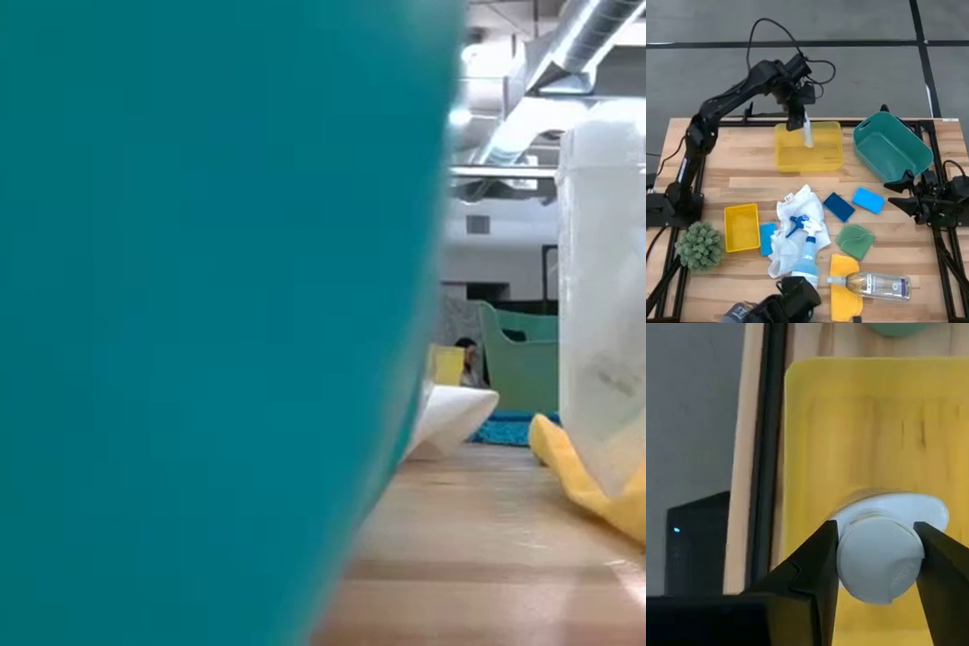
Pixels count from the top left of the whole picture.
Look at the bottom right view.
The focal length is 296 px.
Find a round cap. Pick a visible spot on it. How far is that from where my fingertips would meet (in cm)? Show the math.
Where the fingertips would meet: at (879, 536), depth ≈ 11.0 cm
Round cap: at (877, 556), depth ≈ 9.1 cm
Ahead = object depth - fingertip depth = 9.1 - 11.0 = -1.9 cm
Right of the fingertips ≈ -0.2 cm
Down from the fingertips ≈ 0.3 cm
Total distance = sqrt(ahead^2 + right^2 + down^2) = sqrt((-1.9)^2 + (-0.2)^2 + 0.3^2) = 1.9 cm
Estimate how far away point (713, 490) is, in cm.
115.6
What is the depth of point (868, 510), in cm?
10.7
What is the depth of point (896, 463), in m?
0.302
